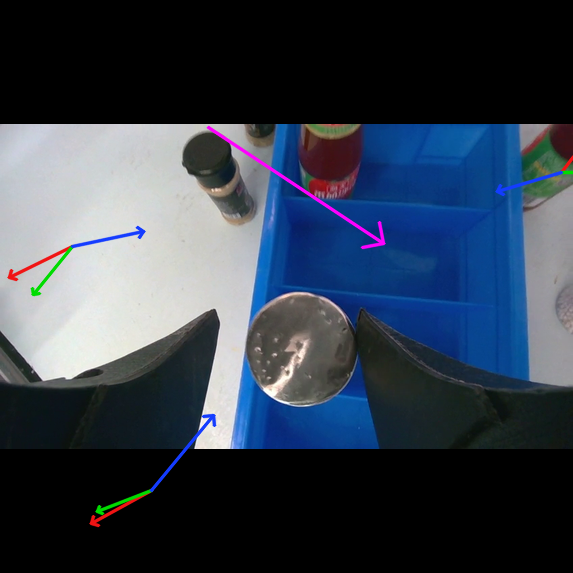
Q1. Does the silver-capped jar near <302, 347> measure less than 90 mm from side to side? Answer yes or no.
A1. yes

